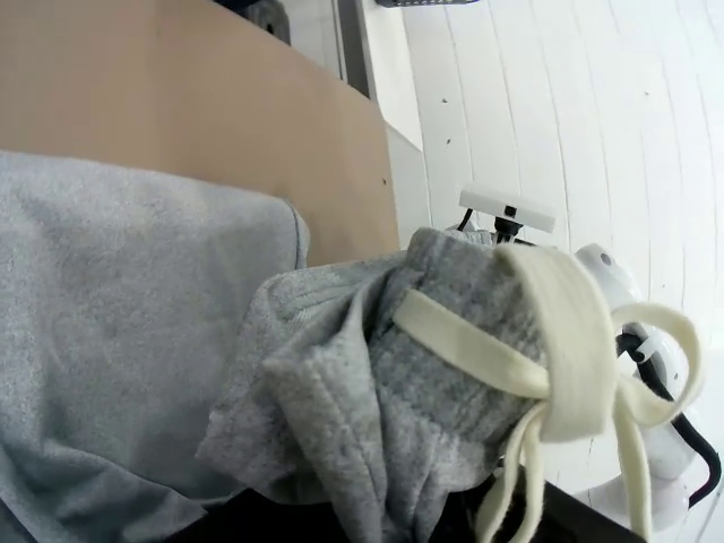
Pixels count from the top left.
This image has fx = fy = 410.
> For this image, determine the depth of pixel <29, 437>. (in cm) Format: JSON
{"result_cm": 10.5}
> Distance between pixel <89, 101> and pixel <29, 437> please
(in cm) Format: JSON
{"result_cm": 14.4}
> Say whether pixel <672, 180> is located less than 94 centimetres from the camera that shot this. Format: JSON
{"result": false}
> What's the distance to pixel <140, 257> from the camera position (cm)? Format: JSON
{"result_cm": 17.7}
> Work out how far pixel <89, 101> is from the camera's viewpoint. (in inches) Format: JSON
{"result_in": 5.7}
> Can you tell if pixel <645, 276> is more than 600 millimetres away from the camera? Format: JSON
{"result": true}
